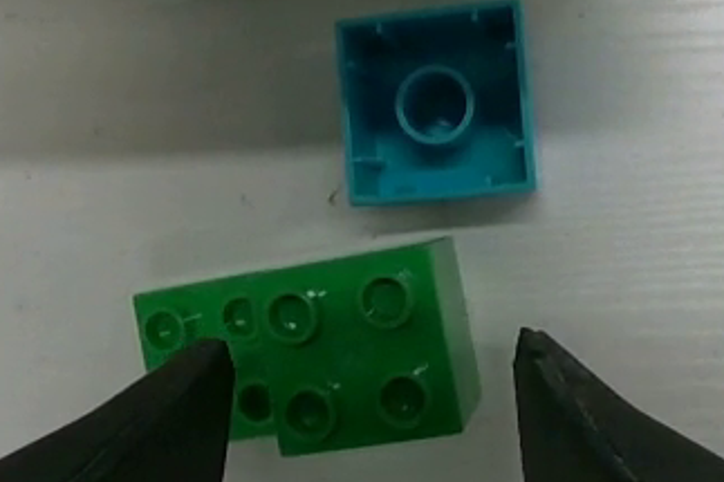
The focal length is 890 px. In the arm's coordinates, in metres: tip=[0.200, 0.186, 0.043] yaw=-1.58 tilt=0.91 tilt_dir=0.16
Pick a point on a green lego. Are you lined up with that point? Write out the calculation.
Green lego: at (350, 350)
Going straight down, the gripper lands at: (372, 354)
Error right in the image ≈ -0.002 m
Error up in the image ≈ 0.001 m
Image right, in the arm's axes = (cos(yaw), sin(yaw)) = (cos(-1.58), sin(-1.58)) = (-0.009, -1.000)
Image up, in the arm's axes = (-sin(yaw), cos(yaw)) = (1.000, -0.009)
Move = error right × image right + error up × image up = -0.002 × (-0.009, -1.000) + 0.001 × (1.000, -0.009) = (0.001, 0.002) m
Goal = tip + move = (0.200, 0.186) + (0.001, 0.002) = (0.201, 0.188) m
Distance to move = √(0.001² + 0.002²) = 0.002 m
Lined up (within 0.02 m)? 0.002 < 0.02, so yes
